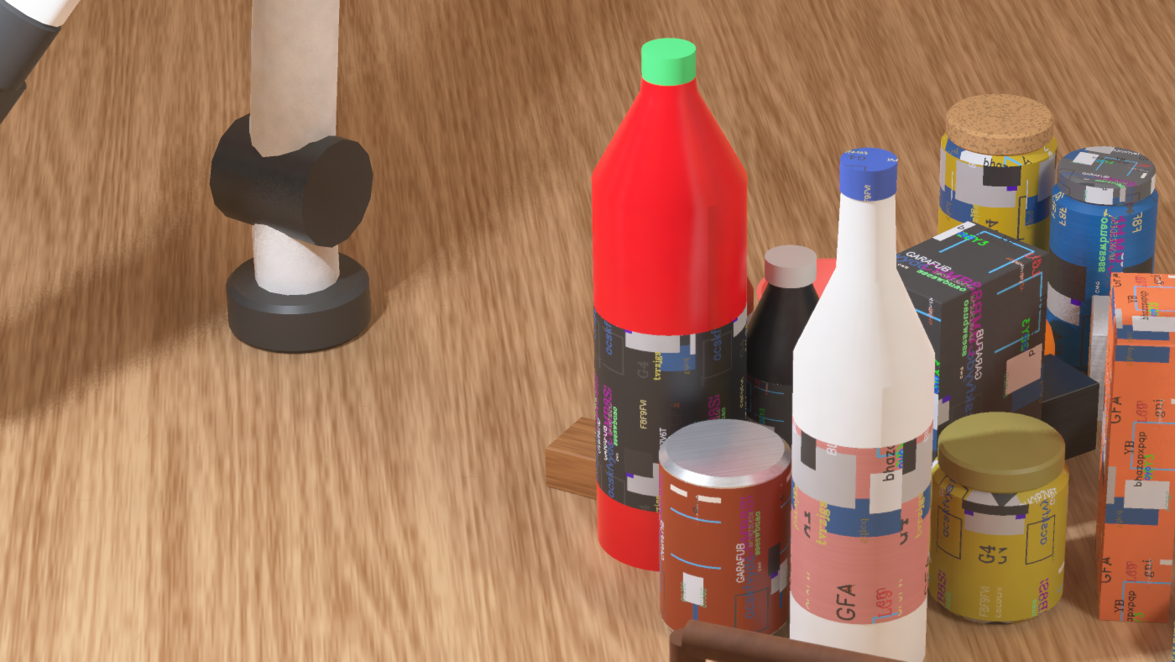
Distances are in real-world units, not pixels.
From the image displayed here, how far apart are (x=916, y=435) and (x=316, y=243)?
0.53 meters

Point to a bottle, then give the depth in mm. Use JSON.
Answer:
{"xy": [863, 438], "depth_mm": 1854}

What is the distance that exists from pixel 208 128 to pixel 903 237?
0.54 m

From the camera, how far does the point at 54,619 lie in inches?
78.73

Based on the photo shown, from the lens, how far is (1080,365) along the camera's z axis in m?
2.24

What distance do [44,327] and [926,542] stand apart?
0.70m

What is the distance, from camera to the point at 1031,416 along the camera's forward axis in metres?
2.07

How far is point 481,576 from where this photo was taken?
6.673ft

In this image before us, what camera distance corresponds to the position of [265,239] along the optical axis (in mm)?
2273

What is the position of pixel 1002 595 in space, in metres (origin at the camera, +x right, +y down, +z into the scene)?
(0.233, 0.148, 1.963)

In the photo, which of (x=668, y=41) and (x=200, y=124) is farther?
(x=200, y=124)

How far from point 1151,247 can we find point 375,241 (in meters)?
0.55

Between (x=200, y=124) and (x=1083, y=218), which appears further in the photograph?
(x=200, y=124)

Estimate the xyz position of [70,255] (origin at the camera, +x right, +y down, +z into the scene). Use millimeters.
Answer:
(-359, -52, 2422)

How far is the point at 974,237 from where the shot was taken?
2.04m

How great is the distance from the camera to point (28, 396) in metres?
2.24

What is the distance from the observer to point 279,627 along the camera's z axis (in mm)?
1989

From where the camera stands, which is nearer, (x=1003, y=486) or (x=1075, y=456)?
(x=1003, y=486)
